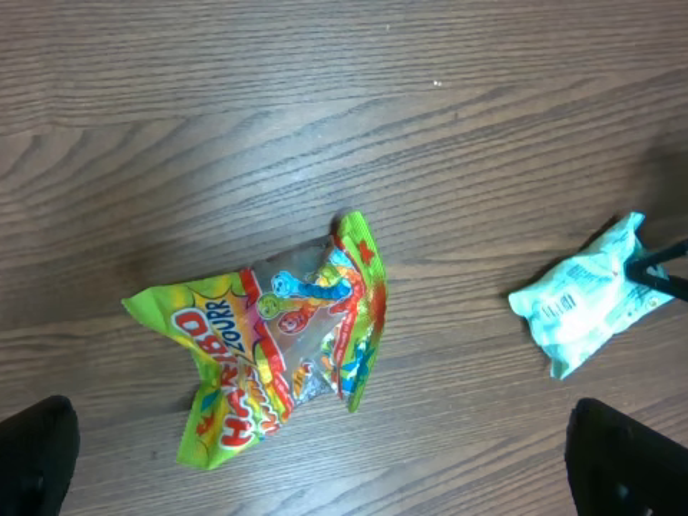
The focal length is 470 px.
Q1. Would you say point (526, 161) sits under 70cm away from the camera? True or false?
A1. True

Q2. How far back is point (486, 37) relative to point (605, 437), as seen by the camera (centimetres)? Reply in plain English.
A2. Around 27.1cm, I think.

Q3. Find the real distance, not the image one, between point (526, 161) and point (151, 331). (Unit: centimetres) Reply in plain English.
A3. Somewhere around 30.7cm.

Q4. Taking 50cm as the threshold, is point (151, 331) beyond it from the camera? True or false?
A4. False

